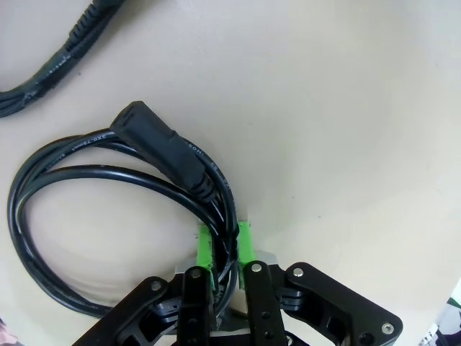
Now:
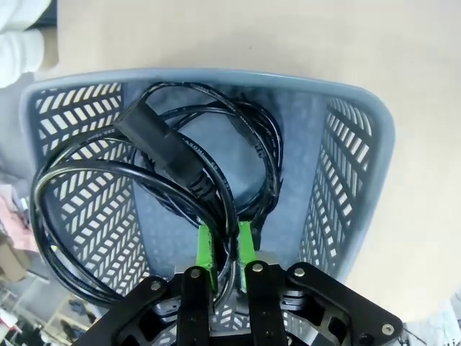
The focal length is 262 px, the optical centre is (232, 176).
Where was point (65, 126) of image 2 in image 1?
out of view
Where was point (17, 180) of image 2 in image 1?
out of view
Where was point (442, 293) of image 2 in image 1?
out of view
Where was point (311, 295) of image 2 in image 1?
on the gripper
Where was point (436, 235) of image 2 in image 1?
out of view
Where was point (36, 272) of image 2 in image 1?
out of view
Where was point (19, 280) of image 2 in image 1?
out of view
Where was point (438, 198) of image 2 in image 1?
out of view
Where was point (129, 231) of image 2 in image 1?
out of view
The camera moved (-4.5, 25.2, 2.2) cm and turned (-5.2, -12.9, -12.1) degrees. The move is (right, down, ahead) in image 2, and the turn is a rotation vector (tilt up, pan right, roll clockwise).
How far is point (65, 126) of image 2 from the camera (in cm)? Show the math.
In image 1: out of view, so can't triangulate
Depth ≈ 17.7 cm
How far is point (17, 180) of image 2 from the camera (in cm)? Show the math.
In image 1: out of view, so can't triangulate
Depth ≈ 164.0 cm
